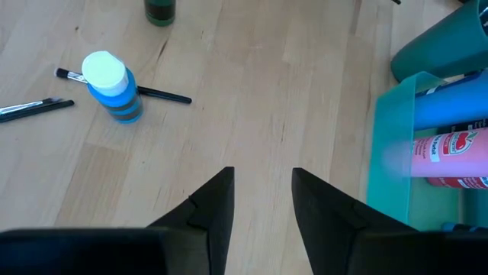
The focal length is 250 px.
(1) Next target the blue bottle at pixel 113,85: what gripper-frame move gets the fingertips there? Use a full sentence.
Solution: The fingertips will meet the blue bottle at pixel 113,85 after a gripper-frame move of 10.0 cm left, 2.8 cm up and 7.5 cm forward.
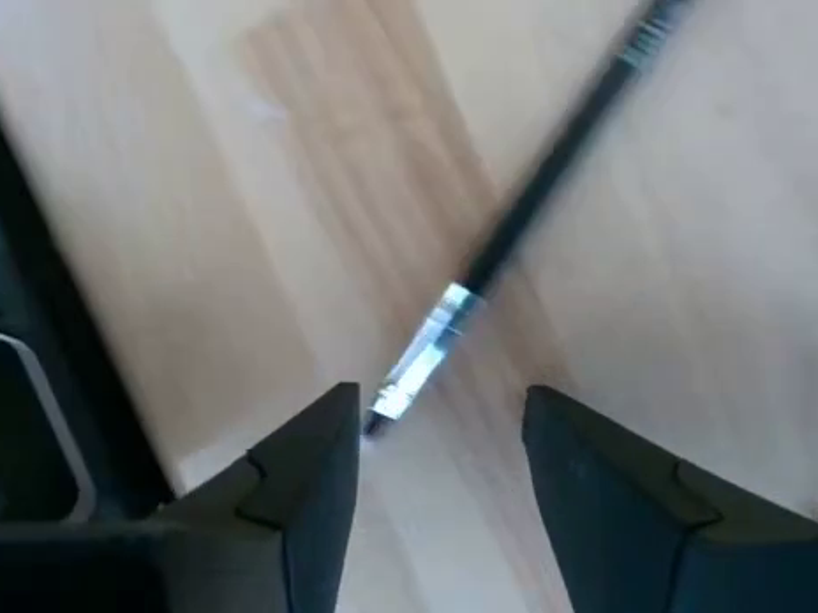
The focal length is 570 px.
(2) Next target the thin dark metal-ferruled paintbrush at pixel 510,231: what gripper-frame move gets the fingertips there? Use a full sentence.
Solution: The fingertips will meet the thin dark metal-ferruled paintbrush at pixel 510,231 after a gripper-frame move of 0.9 cm right, 3.4 cm up and 0.2 cm forward.
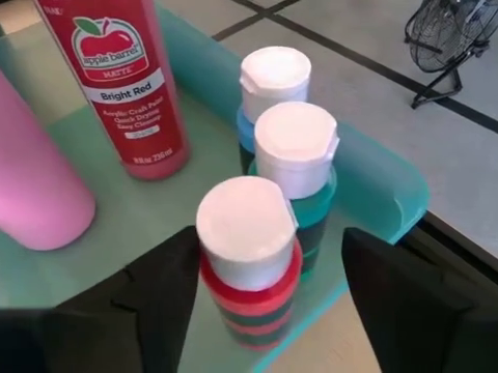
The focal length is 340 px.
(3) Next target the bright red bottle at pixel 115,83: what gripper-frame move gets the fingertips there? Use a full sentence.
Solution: The fingertips will meet the bright red bottle at pixel 115,83 after a gripper-frame move of 7.2 cm left, 4.5 cm up and 7.1 cm forward.
